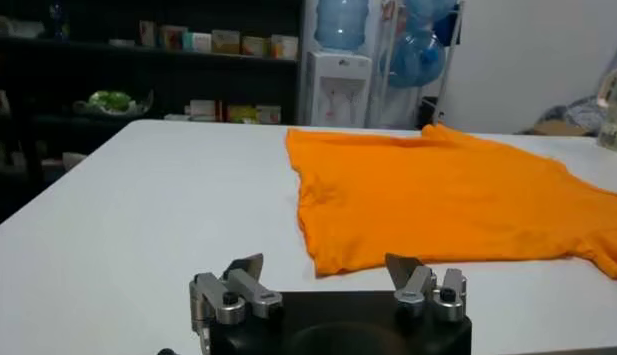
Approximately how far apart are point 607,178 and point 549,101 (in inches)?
78.58

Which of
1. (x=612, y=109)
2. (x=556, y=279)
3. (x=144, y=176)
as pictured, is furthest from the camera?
(x=612, y=109)

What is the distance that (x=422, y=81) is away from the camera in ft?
5.589

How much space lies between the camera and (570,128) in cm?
205.1

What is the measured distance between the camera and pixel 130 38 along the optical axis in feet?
5.920

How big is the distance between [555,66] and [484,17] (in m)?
0.624

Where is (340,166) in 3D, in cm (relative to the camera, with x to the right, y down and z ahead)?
(5.5, -1.9, 56.7)

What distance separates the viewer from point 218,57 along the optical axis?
5.486 ft

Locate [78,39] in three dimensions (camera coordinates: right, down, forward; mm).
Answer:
(-1227, -734, 1768)

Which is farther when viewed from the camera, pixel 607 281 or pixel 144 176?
pixel 144 176

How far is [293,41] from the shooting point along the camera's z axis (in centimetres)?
165.6

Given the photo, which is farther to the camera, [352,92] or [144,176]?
[352,92]

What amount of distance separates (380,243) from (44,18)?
2.137 meters

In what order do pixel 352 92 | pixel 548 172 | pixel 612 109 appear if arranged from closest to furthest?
pixel 548 172
pixel 612 109
pixel 352 92

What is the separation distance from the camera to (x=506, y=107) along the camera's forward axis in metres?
2.199

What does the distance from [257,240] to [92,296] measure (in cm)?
15.7

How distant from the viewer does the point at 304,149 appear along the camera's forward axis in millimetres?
630

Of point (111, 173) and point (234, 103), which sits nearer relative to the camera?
point (111, 173)

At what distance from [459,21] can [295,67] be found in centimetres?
84.4

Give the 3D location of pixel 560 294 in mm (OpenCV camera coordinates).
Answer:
(248, 115, 317)

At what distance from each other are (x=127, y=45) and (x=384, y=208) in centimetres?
177.1

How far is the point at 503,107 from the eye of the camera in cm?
219.7

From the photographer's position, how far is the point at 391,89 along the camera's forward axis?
80.98 inches
